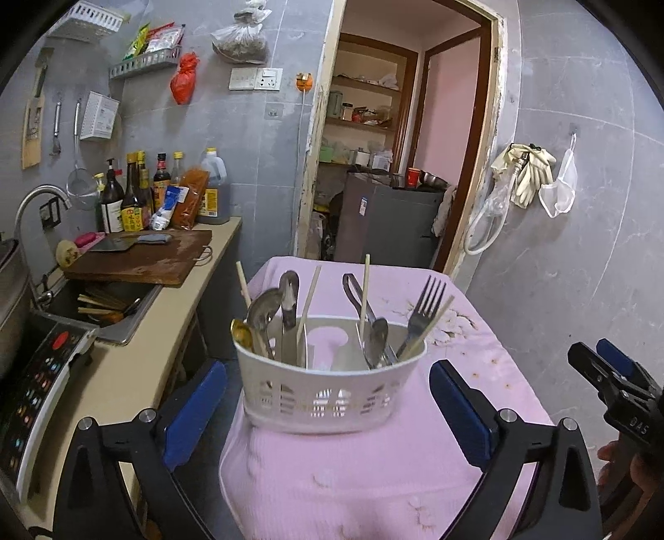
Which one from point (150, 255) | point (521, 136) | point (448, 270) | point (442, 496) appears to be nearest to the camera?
point (442, 496)

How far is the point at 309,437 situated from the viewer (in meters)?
0.261

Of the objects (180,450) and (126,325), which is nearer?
(180,450)

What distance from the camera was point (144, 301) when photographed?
383mm

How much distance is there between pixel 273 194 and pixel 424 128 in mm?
1464

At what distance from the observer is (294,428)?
0.841ft

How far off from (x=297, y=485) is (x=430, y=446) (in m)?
0.169

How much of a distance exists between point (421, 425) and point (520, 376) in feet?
0.857

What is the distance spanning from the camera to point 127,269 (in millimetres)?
418

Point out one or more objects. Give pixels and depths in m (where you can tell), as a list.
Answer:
- counter (166, 332): 0.344 m
- sink (104, 307)
- gold-coloured spoon (242, 332): 0.219 m
- fork (423, 311): 0.254 m
- white caddy (332, 398): 0.228 m

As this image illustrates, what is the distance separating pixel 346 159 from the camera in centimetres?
190.3

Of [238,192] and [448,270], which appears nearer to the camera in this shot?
[238,192]

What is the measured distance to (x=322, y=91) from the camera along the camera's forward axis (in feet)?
2.150

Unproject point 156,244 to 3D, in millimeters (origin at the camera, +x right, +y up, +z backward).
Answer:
(-430, 114, -529)

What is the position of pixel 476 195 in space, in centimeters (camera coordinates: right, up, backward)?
(63.0, 40.1, -90.2)

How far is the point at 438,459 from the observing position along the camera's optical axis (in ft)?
0.794

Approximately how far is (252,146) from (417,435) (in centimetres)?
87.2

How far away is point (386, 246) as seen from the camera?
4.581ft
